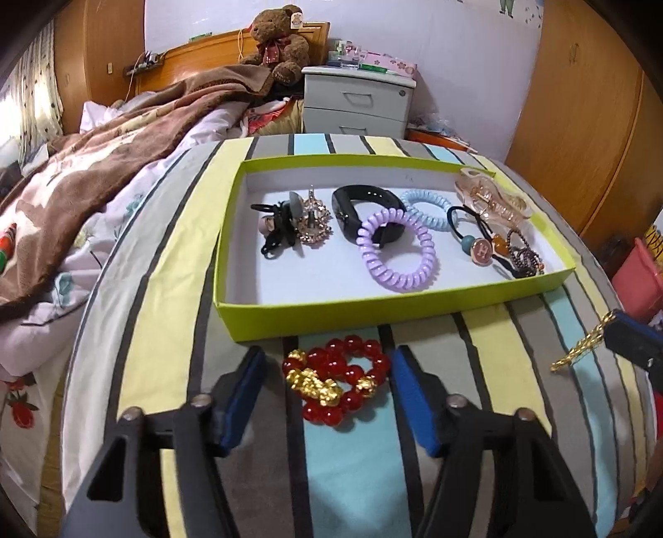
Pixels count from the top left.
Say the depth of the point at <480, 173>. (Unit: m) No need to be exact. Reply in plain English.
Measured from the camera, the point at <480, 173> is 0.22 m away.
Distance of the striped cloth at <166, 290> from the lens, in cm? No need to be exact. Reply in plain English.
The striped cloth at <166, 290> appears at a camera distance of 14 cm.
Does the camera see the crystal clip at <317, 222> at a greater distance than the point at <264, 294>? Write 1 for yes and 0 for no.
1
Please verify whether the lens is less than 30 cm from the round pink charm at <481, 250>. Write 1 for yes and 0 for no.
1
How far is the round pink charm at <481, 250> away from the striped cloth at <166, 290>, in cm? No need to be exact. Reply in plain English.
A string stretched from the round pink charm at <481, 250> to the striped cloth at <166, 290> would measure 23 cm.
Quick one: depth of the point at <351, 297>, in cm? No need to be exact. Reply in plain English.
The camera sees the point at <351, 297> at a depth of 15 cm.
